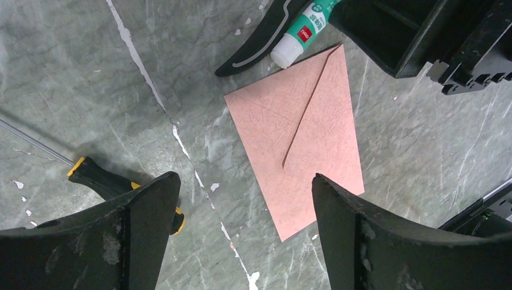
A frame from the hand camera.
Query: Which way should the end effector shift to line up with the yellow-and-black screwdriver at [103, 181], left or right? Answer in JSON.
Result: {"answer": "left"}
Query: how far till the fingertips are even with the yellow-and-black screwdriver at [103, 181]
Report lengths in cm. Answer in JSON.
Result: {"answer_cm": 0.7}
